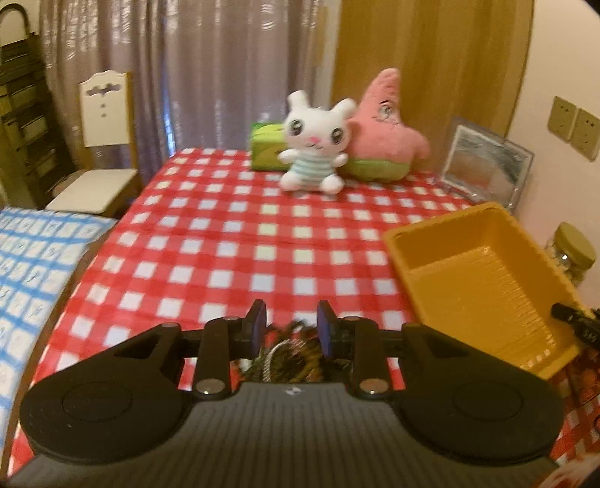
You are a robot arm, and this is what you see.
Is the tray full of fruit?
No, it's empty.

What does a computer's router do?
Forwards data between networks.

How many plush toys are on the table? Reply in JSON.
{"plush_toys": 2}

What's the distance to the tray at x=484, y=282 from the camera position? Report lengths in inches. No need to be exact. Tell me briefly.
Somewhere near 13 in.

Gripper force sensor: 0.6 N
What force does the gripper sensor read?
The gripper force sensor reads 0.6 N.

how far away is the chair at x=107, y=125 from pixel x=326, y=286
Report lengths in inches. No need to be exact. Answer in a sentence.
They're about 54 in apart.

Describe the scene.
A table with a red and white checked cloth holds two plush toys, a green box, a picture frame, an empty yellow-orange tray and a tangle of beads or jewelry. Behind it are curtains and a pale chair, and a table with a blue patterned cover stands on the left. Dark gripper parts fill the bottom of the view.

